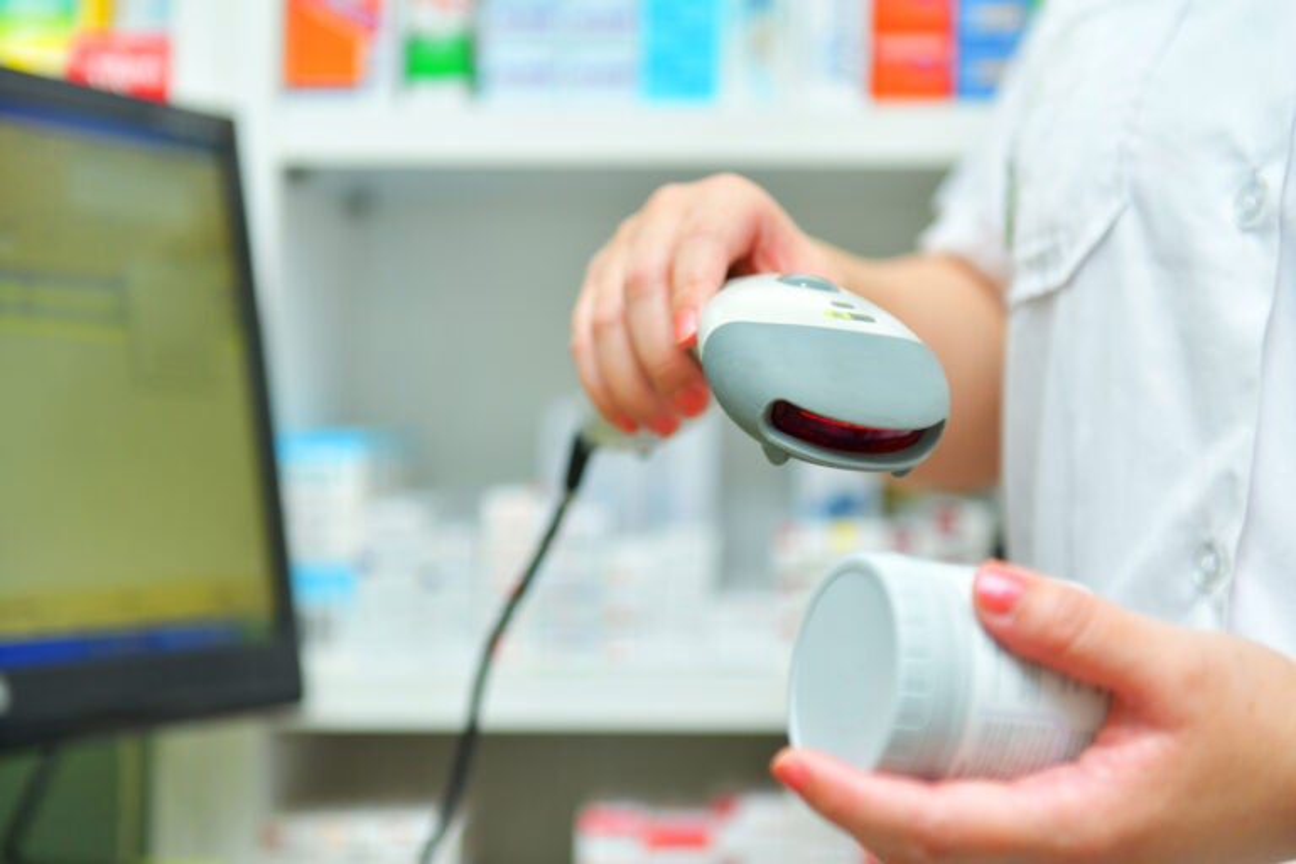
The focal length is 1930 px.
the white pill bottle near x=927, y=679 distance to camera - 49.4 cm
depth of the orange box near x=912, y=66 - 97.0 cm
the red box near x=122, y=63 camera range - 98.4 cm
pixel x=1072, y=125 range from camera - 65.8 cm
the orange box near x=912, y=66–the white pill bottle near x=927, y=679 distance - 54.0 cm
